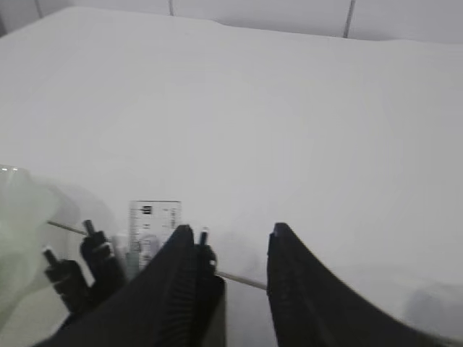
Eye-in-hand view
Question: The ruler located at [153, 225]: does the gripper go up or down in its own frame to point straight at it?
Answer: down

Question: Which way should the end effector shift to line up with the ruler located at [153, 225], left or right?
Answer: left

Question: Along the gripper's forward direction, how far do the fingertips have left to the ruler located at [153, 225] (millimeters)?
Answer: 76 millimetres

